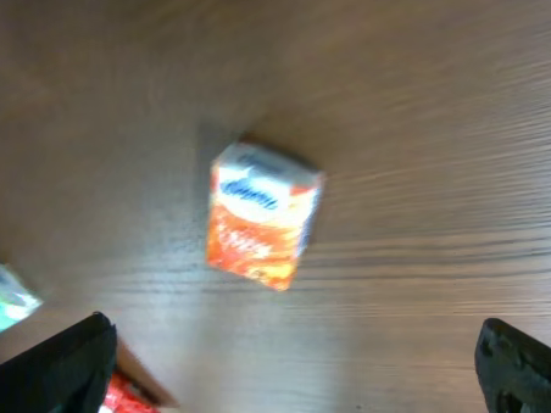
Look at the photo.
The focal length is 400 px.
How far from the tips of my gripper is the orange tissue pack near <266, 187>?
Close to 112 mm.
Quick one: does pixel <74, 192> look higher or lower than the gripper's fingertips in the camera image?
In the camera image, pixel <74, 192> appears higher than the gripper's fingertips.
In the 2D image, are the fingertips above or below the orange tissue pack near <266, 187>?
In the 2D image, the fingertips are below the orange tissue pack near <266, 187>.
